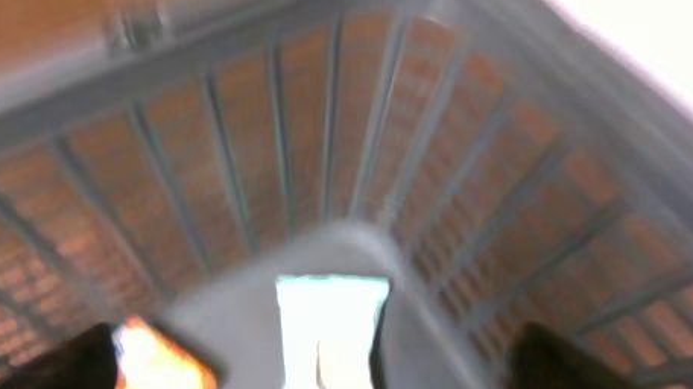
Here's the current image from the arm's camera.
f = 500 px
**In this picture, how far from the camera is pixel 122,345? Say it as you would aloud.**
thirty-four centimetres

**what is distance of pixel 626,366 to the camera
Say it as you would aloud.**
twenty-six centimetres

**Estimate the distance that separates pixel 122,345 and pixel 626,366. Say it as you would aloud.**
thirty-one centimetres

**From the camera's point of view, is pixel 491,125 more than 10 centimetres away? (Y/N)**
Y

